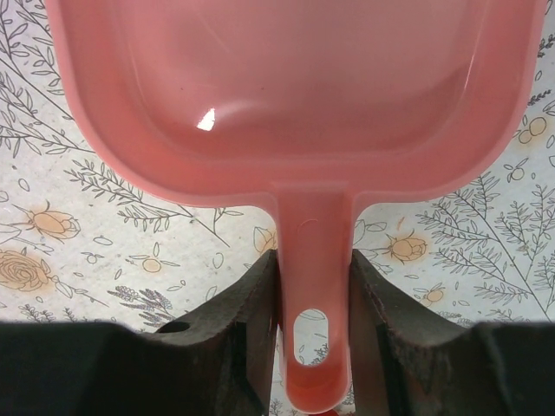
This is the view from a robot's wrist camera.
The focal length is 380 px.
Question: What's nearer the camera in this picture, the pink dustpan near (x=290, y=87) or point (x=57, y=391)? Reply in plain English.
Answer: Of the pink dustpan near (x=290, y=87) and point (x=57, y=391), the shallower in depth is point (x=57, y=391).

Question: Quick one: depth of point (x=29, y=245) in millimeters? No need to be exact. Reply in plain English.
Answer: The range from the camera to point (x=29, y=245) is 190mm.

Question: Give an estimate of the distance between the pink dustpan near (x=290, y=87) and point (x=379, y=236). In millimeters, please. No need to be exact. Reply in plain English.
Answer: The estimated distance from point (x=379, y=236) to the pink dustpan near (x=290, y=87) is 94mm.

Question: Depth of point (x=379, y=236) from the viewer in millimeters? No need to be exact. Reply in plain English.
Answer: Along the camera's viewing axis, point (x=379, y=236) is 190mm out.

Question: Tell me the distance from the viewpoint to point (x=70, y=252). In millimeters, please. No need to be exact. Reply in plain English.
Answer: The z-distance from the camera to point (x=70, y=252) is 192mm.

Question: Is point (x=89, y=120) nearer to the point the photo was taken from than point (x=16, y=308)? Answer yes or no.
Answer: yes

